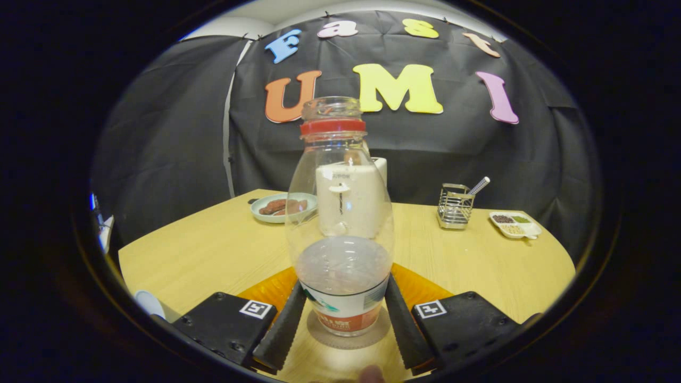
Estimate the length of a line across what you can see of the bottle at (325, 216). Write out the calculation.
Actual size ≈ 6.0 cm
Opposite edges: (286, 216), (392, 216)
Apparent size = 392 - 286 = 106 px
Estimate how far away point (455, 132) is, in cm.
47.7
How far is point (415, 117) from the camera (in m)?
0.516
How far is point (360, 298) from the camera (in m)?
0.093
